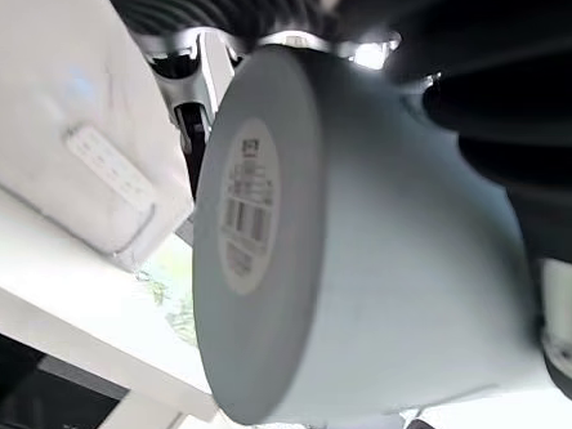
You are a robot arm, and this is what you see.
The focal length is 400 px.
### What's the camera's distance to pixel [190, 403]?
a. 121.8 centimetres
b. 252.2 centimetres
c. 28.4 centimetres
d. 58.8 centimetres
d

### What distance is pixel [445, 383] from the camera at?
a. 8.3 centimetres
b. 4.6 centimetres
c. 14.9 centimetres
a

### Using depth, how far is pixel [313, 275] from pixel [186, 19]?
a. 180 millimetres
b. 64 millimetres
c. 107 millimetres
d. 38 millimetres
b

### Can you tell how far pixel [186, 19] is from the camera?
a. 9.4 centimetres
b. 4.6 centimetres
a

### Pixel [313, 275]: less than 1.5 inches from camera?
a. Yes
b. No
b

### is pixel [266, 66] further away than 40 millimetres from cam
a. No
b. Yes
b

